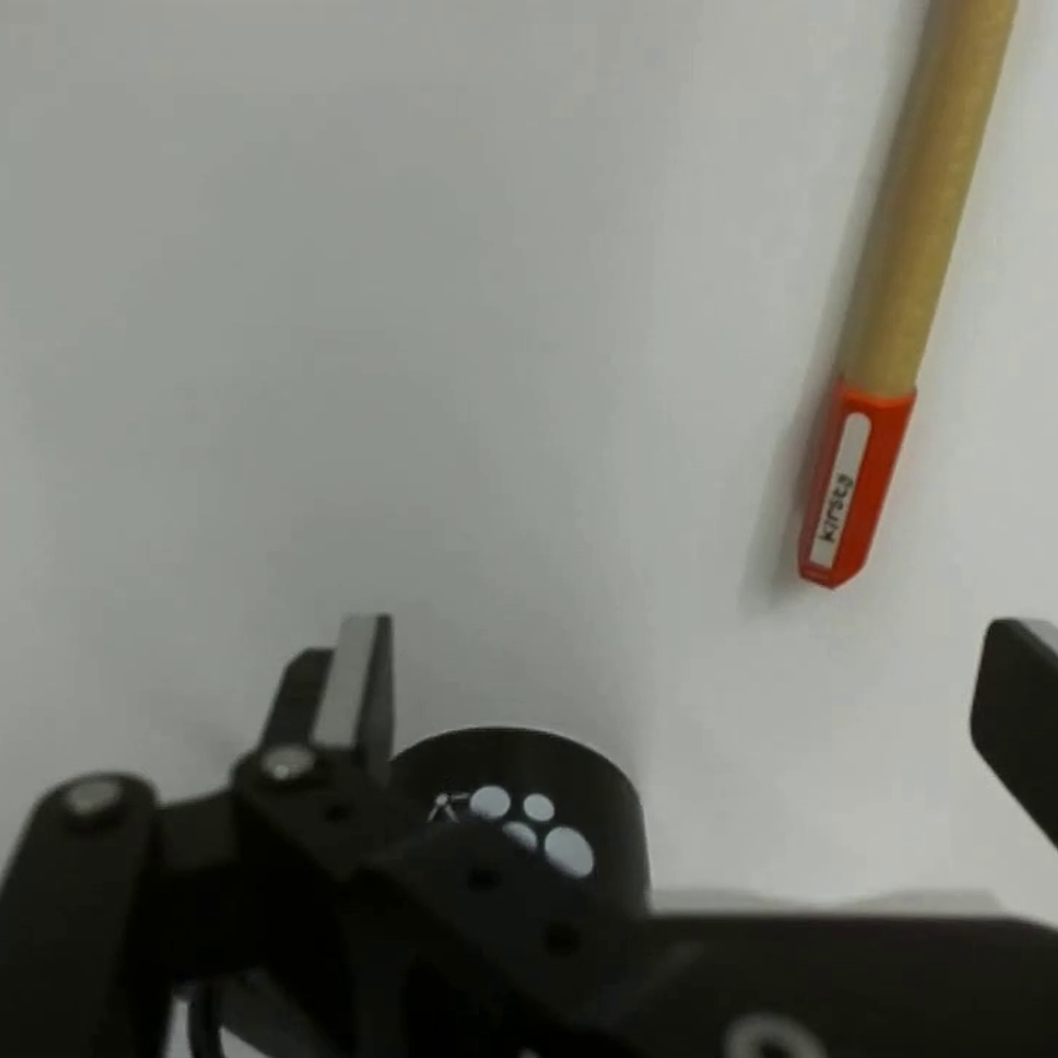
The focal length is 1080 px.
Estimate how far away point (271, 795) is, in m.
0.111
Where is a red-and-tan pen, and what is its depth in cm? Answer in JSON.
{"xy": [854, 438], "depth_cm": 21.5}
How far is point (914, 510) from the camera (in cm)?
24.5
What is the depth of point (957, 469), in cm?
23.8
